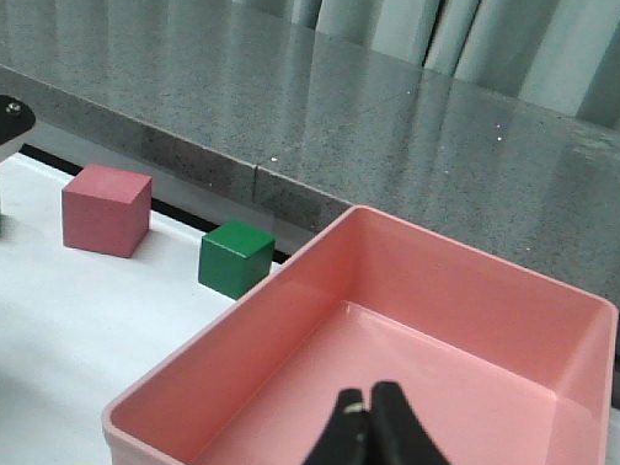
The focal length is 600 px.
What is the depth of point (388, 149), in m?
0.708
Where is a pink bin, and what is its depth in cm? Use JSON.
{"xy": [498, 351], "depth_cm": 54.4}
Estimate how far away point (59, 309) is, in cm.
49.7
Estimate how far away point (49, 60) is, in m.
0.684
